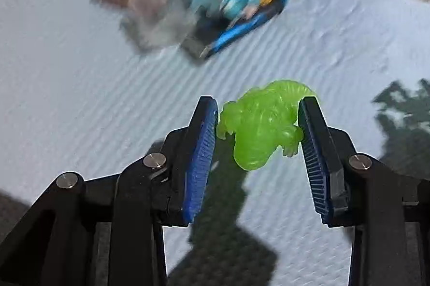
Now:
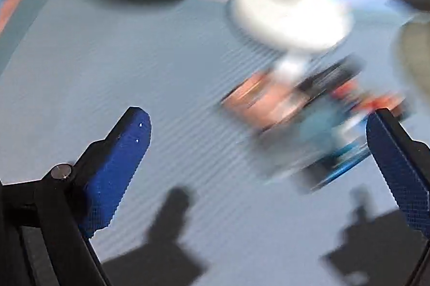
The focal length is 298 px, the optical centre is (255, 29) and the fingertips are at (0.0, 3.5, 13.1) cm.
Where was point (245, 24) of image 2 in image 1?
out of view
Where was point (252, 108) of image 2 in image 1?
out of view
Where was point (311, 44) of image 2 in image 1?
out of view
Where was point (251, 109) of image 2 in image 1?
out of view
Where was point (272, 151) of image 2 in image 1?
[146, 21]
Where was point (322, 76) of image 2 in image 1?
out of view
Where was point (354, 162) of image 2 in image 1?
[250, 26]
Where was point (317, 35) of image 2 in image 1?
out of view
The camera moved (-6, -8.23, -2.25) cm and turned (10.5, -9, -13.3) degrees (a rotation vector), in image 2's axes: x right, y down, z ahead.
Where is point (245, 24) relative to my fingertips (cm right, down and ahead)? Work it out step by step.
In image 1: out of view, so can't triangulate
Depth by eye ≈ 36.2 cm
Right of the camera = (x - centre x) * depth / focal length = (245 - 255) * 36.2 / 298 = -1.2 cm
Down from the camera = (y - centre y) * depth / focal length = (24 - 29) * 36.2 / 298 = -0.6 cm
From the fingertips = (right, down, depth) - fingertips = (-1.2, -0.6, 36.2) - (0.0, 3.5, 13.1) = (-1.2, -4.1, 23.1) cm
Between the fingers? no
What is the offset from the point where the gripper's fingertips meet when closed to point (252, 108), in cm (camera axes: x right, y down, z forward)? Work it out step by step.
In image 1: out of view, so can't triangulate
Depth by eye ≈ 25.6 cm
Right of the camera ≈ -0.3 cm
Down from the camera ≈ 7.0 cm
From the fingertips = (right, down, depth) - fingertips = (-0.3, 7.0, 25.6) - (0.0, 3.5, 13.1) = (-0.3, 3.5, 12.5) cm
Between the fingers? no
